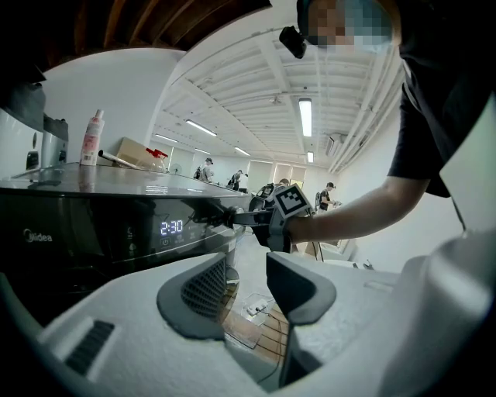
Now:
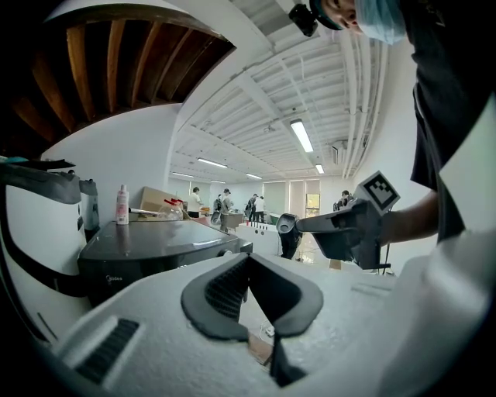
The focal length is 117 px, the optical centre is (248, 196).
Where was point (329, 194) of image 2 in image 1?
[313, 183]
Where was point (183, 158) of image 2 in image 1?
[170, 118]
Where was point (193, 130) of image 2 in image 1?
[189, 86]
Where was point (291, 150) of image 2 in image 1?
[288, 131]
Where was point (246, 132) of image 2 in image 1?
[246, 100]
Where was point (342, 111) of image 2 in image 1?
[353, 104]
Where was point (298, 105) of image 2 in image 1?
[311, 85]
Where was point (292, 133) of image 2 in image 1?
[296, 112]
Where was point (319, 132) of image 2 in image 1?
[322, 120]
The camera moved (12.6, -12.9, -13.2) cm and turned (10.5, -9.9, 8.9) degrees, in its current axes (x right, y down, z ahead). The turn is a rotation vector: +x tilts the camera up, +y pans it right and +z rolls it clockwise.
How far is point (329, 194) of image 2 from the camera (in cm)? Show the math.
Same point in image 1: (313, 183)
Lens distortion: too large to triangulate
Estimated depth: about 405.1 cm
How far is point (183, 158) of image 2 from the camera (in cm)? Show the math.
Same point in image 1: (170, 118)
Lens distortion: too large to triangulate
Estimated depth: about 418.8 cm
